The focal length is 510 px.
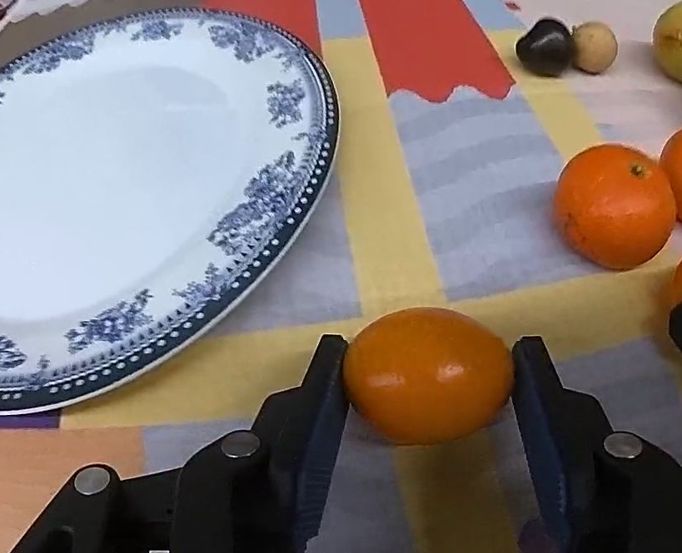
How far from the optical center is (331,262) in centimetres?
16.0

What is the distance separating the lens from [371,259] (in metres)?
0.160

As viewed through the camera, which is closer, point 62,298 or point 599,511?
point 599,511

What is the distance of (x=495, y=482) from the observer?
11.9 centimetres

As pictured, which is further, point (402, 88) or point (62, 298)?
point (402, 88)

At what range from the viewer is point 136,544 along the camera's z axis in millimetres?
75

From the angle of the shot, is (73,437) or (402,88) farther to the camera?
(402,88)

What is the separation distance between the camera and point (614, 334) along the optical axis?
5.46 inches

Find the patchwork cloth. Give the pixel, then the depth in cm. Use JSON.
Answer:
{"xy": [420, 155], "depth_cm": 18.6}

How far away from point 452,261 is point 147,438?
10.6cm

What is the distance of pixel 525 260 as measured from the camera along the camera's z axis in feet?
0.513

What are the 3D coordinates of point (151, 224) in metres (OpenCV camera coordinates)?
(-0.066, -0.016, 0.167)

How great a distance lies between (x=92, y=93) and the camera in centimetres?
21.6

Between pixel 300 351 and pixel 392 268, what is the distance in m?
0.039

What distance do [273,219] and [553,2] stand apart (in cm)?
23.9

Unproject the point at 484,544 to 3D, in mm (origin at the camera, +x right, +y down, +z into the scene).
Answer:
(32, 67, 110)

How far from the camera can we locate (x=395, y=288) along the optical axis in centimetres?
15.3

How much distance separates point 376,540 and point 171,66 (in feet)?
0.705
